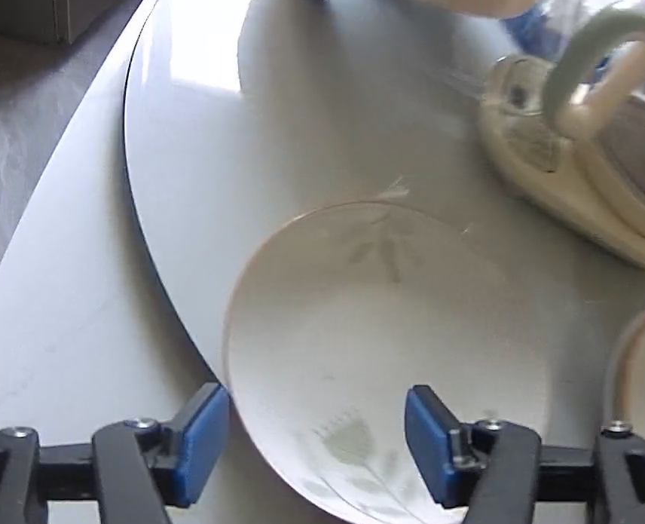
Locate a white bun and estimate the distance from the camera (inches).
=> This image doesn't seem to have a white bun in it.
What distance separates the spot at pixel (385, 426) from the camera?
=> 12.0 inches from the camera.
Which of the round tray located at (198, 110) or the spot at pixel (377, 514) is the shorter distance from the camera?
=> The spot at pixel (377, 514).
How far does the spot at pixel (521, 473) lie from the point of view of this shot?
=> The camera is 3.3 inches from the spot at pixel (521, 473).
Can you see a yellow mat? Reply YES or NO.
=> NO.
